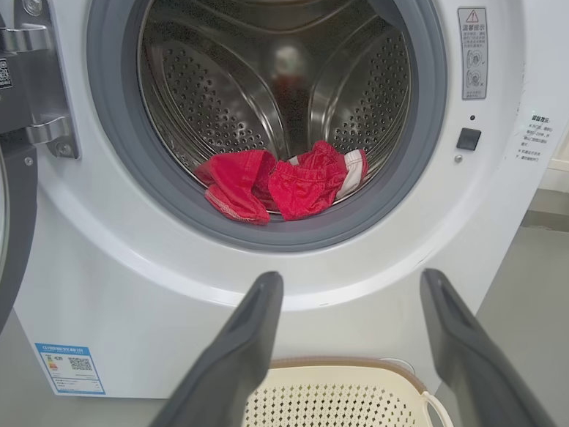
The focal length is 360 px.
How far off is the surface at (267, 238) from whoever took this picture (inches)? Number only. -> 16.4
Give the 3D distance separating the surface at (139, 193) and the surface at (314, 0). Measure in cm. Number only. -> 36.8
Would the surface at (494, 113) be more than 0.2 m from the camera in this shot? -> yes
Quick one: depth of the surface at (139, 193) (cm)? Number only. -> 39.4
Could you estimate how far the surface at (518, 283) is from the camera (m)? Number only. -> 0.844
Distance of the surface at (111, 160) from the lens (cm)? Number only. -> 37.9
